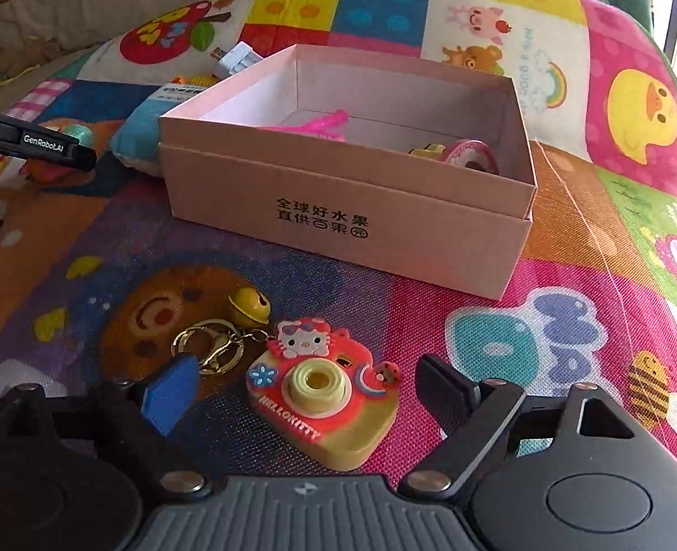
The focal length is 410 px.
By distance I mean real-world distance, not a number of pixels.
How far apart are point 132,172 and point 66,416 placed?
275 mm

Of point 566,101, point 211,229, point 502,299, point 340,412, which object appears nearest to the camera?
point 340,412

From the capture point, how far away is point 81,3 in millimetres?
996

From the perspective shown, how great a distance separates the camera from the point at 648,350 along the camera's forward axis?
0.19m

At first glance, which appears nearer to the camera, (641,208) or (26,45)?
(641,208)

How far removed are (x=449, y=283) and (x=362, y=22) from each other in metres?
0.35

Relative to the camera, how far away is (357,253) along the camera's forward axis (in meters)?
0.22

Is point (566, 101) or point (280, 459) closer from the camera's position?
point (280, 459)

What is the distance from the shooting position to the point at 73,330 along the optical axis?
0.18 meters

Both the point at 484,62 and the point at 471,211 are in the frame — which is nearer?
the point at 471,211

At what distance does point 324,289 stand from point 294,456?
0.303 feet

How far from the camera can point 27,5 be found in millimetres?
998

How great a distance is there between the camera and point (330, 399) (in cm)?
12.6

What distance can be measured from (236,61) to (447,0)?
0.856 feet

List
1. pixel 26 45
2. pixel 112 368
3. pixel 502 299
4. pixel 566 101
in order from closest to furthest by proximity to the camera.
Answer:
pixel 112 368 → pixel 502 299 → pixel 566 101 → pixel 26 45

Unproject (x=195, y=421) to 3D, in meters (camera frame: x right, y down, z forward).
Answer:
(-0.058, 0.061, 0.158)

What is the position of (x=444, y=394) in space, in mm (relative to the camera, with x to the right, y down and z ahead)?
(29, 32, 107)

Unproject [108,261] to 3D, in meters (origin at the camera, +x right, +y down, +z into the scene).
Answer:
(-0.137, -0.008, 0.224)

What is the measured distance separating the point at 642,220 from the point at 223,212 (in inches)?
14.65

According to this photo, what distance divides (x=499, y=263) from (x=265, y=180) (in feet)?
0.42

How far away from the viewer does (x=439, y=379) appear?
0.362 ft

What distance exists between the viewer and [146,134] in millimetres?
271

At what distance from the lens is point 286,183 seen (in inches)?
8.25
